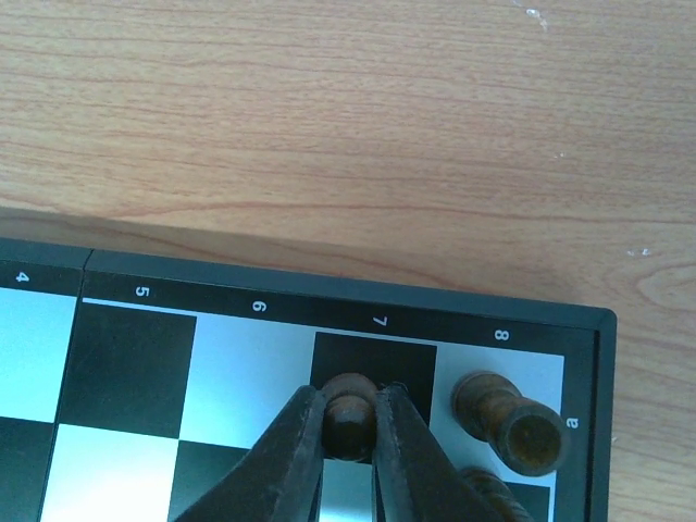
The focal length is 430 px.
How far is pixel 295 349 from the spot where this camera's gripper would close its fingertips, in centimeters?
2.4

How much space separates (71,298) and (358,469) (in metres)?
0.09

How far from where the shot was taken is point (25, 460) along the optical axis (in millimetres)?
108

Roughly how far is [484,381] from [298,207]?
0.07 metres

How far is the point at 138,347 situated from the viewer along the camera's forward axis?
0.11 m

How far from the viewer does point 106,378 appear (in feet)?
0.36

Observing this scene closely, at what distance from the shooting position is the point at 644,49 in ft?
0.44

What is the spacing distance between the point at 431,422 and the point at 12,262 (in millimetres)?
119

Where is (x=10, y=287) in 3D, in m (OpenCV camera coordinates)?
(-0.091, 0.007, 0.113)

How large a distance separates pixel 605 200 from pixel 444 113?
5.6cm

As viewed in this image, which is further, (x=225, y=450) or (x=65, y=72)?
(x=65, y=72)

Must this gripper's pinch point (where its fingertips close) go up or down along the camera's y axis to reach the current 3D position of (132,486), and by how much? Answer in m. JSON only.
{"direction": "down", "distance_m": 0.024}

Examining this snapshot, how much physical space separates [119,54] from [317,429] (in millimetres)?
134

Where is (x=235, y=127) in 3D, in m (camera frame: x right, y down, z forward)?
(-0.036, -0.042, 0.134)

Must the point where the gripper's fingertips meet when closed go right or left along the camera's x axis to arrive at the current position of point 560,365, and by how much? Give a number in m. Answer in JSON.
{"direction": "right", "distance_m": 0.053}

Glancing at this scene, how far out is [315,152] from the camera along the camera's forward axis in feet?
0.43

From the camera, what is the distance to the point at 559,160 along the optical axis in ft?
0.43

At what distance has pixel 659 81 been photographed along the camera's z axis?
134 millimetres

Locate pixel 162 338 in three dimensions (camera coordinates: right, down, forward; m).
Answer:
(-0.049, 0.021, 0.111)

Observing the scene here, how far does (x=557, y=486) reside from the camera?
10.6 centimetres

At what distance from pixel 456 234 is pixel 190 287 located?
7.8 centimetres

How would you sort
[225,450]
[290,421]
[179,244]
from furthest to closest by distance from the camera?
1. [179,244]
2. [225,450]
3. [290,421]

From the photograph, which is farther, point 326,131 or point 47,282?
point 326,131

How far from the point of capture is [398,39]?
0.14 meters

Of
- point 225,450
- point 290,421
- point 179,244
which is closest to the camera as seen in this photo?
point 290,421

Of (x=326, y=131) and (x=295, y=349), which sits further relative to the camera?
(x=326, y=131)

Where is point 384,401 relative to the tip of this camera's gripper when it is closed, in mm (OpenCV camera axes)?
(6, -7, -16)
